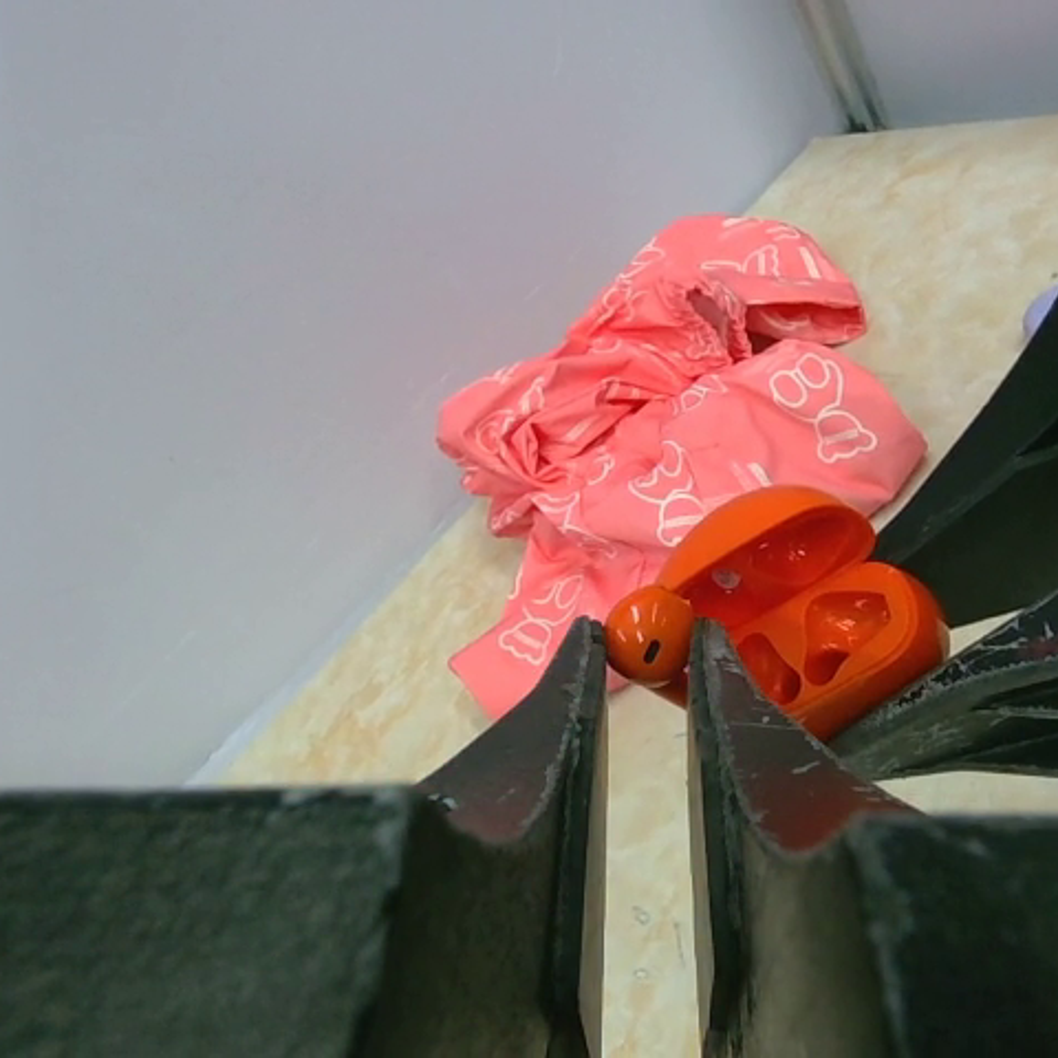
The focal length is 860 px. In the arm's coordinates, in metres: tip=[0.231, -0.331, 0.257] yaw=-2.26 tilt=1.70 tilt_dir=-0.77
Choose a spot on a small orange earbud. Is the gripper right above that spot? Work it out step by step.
Small orange earbud: pixel (649, 629)
Going straight down, the gripper lands at: (653, 641)
Error right in the image ≈ 0.004 m
Error up in the image ≈ -0.007 m
Image right, in the arm's axes = (cos(yaw), sin(yaw)) = (cos(-2.26), sin(-2.26)) = (-0.636, -0.772)
Image up, in the arm's axes = (-sin(yaw), cos(yaw)) = (0.772, -0.636)
Move = error right * image right + error up * image up = 0.004 * (-0.636, -0.772) + (-0.007) * (0.772, -0.636) = (-0.008, 0.001) m
New position = tip + move = (0.231, -0.331) + (-0.008, 0.001) = (0.223, -0.330) m
Length of the move = sqrt((-0.008)^2 + 0.001^2) = 0.008 m
Lined up (within 0.02 m)? 0.008 < 0.02, so yes
